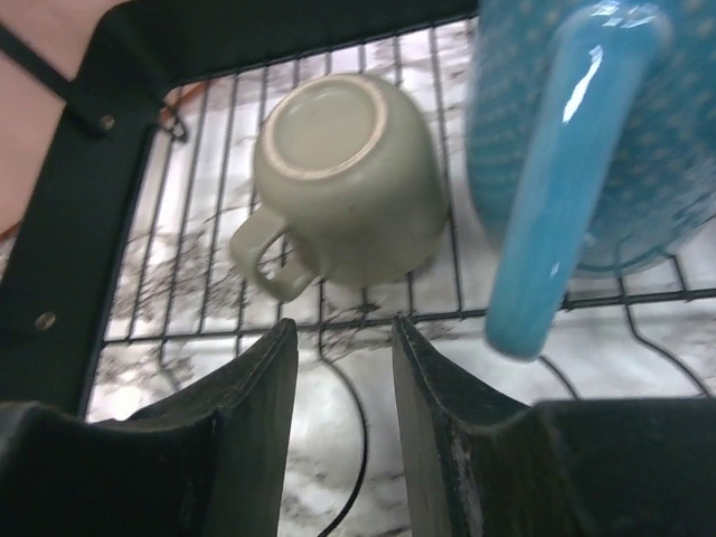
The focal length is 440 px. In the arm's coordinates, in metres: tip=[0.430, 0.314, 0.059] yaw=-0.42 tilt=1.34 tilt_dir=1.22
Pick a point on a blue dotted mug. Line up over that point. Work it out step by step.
Blue dotted mug: at (582, 134)
Where the gripper would land: (374, 357)
Offset right in the image ≈ 0.066 m
Offset up in the image ≈ 0.003 m
Image right, in the arm's axes = (cos(yaw), sin(yaw)) = (cos(-0.42), sin(-0.42)) = (0.913, -0.408)
Image up, in the arm's axes = (-sin(yaw), cos(yaw)) = (0.408, 0.913)
Move = offset right * image right + offset up * image up = 0.066 * (0.913, -0.408) + 0.003 * (0.408, 0.913) = (0.061, -0.024) m
Goal = tip + move = (0.430, 0.314) + (0.061, -0.024) = (0.491, 0.290) m
Length of the move = sqrt(0.061^2 + (-0.024)^2) = 0.066 m
Lined up to begin with (within 0.02 m)? 0.066 >= 0.02, so no
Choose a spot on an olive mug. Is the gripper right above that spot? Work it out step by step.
Olive mug: at (348, 185)
Where the gripper would land: (374, 357)
Offset right in the image ≈ 0.014 m (measured in the arm's xy plane; from this camera angle, the point appears left of the landing spot)
Offset up in the image ≈ 0.029 m
Image right, in the arm's axes = (cos(yaw), sin(yaw)) = (cos(-0.42), sin(-0.42)) = (0.913, -0.408)
Image up, in the arm's axes = (-sin(yaw), cos(yaw)) = (0.408, 0.913)
Move = offset right * image right + offset up * image up = 0.014 * (0.913, -0.408) + 0.029 * (0.408, 0.913) = (0.025, 0.021) m
Goal = tip + move = (0.430, 0.314) + (0.025, 0.021) = (0.455, 0.335) m
Length of the move = sqrt(0.025^2 + 0.021^2) = 0.033 m
Lined up (within 0.02 m)? 0.033 >= 0.02, so no
